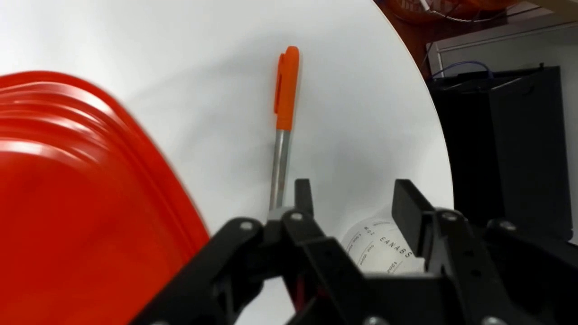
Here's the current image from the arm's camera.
Does the camera see point (439, 122) at a greater distance than point (143, 211)?
Yes.
Camera distance of point (75, 59)? (in mm) Just the number.
215
i need the depth for point (16, 276)
(in mm) Just the number.
213
Depth estimate for point (181, 278), please. (in mm) Just the number.
93
